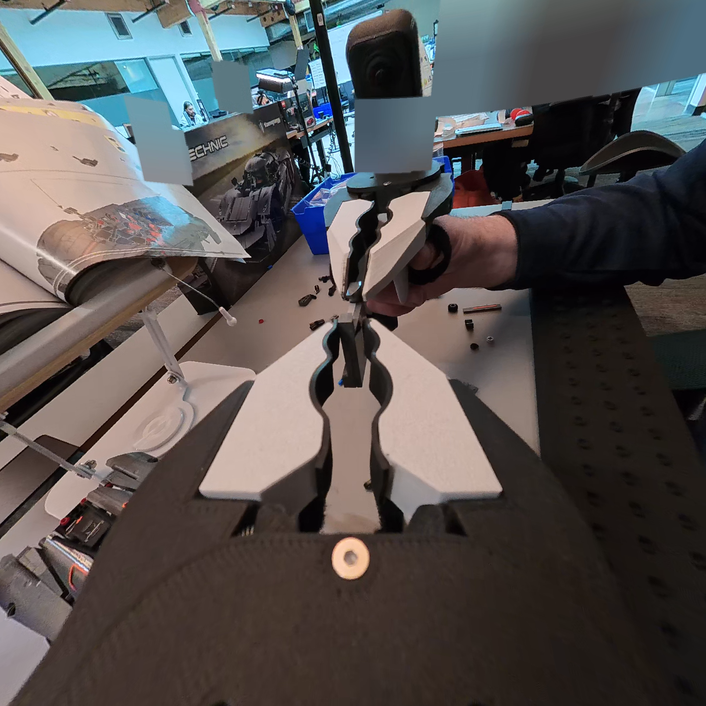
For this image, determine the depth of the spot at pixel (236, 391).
Judging by eye, the spot at pixel (236, 391) is 9.0 centimetres from the camera.
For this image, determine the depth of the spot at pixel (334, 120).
Judging by eye, the spot at pixel (334, 120) is 136.9 centimetres from the camera.
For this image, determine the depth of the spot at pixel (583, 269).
Judging by eye, the spot at pixel (583, 269) is 33.5 centimetres from the camera.
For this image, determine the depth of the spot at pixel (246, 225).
Judging by eye, the spot at pixel (246, 225) is 58.5 centimetres from the camera.
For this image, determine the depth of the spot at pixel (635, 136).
Judging by eye, the spot at pixel (635, 136) is 44.6 centimetres from the camera.
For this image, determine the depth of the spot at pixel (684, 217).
Judging by eye, the spot at pixel (684, 217) is 29.6 centimetres from the camera.
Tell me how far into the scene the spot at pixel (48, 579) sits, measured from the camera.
Along the camera's viewing axis, the spot at pixel (48, 579) is 19.9 centimetres out.
